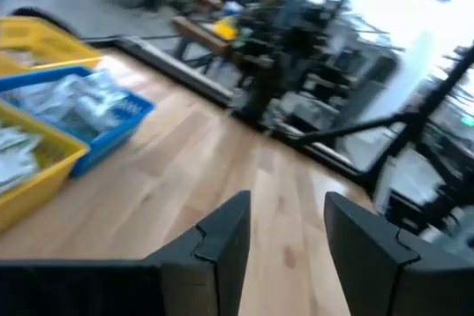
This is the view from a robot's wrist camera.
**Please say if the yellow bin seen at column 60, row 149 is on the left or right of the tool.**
left

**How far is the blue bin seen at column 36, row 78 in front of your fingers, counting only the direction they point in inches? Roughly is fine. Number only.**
9

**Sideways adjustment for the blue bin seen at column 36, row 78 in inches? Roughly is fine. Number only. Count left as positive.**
10

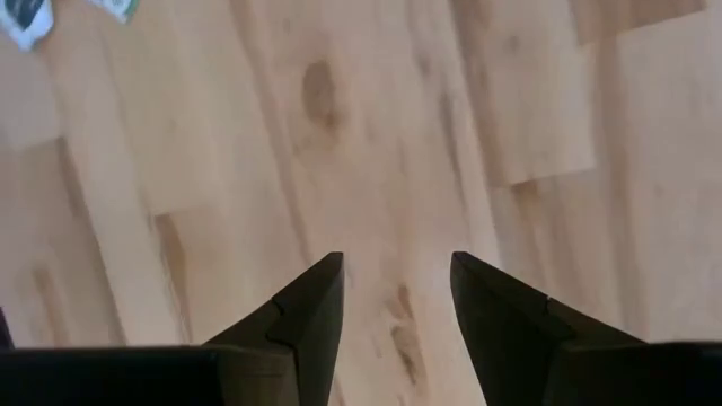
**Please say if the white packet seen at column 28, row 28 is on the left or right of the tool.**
left

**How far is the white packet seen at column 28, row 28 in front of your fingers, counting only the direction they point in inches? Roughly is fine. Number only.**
5

